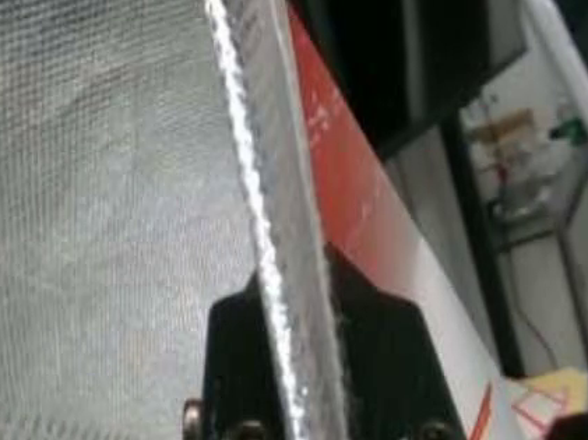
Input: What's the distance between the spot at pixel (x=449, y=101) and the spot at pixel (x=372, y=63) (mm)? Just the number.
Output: 227
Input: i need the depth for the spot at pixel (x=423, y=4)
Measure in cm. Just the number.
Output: 106.9
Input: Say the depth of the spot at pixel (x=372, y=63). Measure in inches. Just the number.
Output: 36.1
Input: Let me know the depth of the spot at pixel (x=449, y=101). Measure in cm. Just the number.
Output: 109.6
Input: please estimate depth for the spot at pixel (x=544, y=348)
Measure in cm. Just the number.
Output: 181.5
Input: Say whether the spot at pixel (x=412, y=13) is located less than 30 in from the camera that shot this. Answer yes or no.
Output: No.
